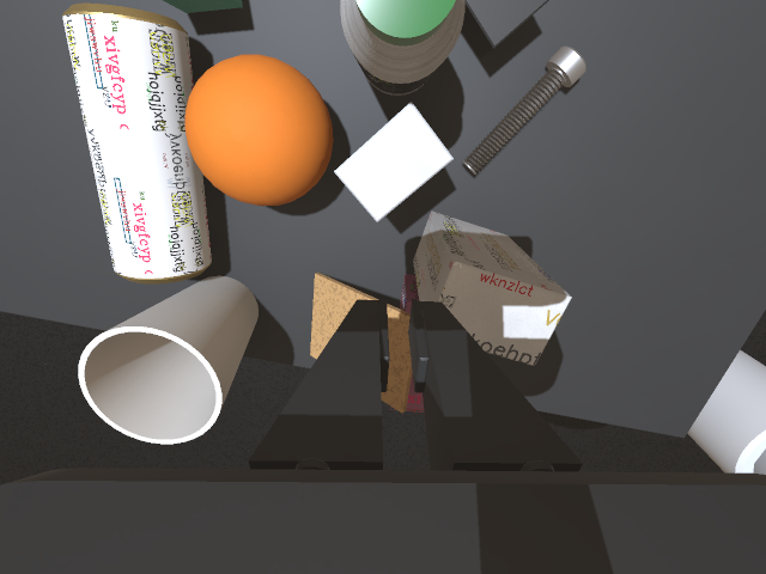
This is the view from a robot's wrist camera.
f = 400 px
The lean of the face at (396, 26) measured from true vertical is 90°.
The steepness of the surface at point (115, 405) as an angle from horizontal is 83°.
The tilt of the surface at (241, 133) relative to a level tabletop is 6°.
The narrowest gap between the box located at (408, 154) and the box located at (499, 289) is 0.03 metres.
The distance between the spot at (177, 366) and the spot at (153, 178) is 0.12 metres.
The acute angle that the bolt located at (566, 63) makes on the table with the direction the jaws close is 50°.
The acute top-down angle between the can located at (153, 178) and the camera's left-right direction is 86°.
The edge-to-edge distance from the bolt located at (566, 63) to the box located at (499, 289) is 0.03 metres.
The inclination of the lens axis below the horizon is 68°.
